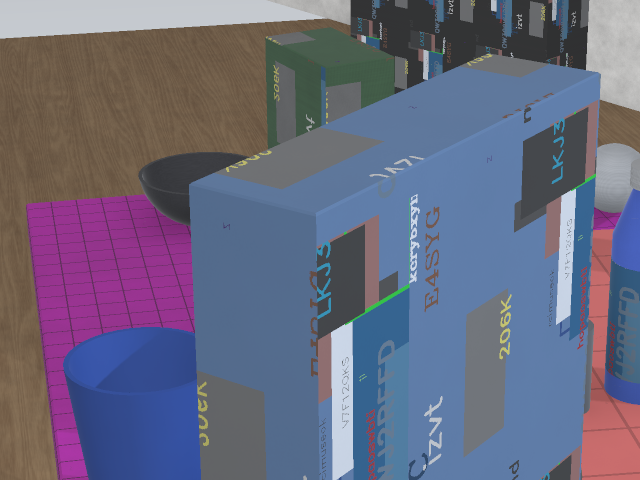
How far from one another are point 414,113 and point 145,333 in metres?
0.382

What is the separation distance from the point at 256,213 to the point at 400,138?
7.8 cm

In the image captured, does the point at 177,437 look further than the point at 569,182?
Yes

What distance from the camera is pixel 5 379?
321.9 cm

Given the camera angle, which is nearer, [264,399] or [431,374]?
[264,399]

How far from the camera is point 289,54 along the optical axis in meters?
1.277

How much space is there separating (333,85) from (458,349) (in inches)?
24.42

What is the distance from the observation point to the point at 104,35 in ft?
18.137

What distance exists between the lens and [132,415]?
2.983ft

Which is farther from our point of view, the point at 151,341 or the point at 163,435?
the point at 151,341

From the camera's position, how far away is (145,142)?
451.3 centimetres

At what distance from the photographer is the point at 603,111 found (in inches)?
185.73

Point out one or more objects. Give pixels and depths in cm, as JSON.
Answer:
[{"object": "ball", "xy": [613, 176], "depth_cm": 137.9}]

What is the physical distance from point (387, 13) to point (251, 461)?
818mm

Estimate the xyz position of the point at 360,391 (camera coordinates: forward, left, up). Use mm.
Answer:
(586, -14, -52)

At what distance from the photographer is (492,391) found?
667mm

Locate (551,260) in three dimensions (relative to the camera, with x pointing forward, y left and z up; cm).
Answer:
(68.5, -9.2, -0.8)

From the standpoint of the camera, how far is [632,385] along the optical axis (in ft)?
3.561
